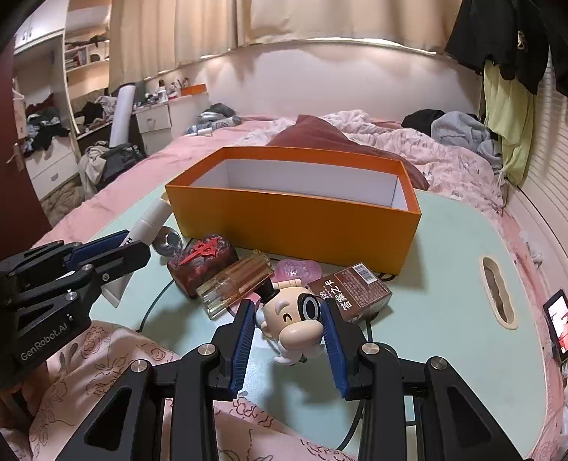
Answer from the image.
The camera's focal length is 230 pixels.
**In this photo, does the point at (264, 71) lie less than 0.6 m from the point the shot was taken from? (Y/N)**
N

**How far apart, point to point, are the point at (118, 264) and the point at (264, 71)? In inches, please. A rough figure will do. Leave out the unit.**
59

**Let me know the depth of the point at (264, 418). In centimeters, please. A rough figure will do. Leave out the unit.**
11

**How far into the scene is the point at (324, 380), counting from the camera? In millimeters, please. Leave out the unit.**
129

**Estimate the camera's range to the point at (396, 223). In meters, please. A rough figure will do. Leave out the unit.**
0.17

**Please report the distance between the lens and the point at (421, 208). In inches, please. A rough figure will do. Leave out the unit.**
12

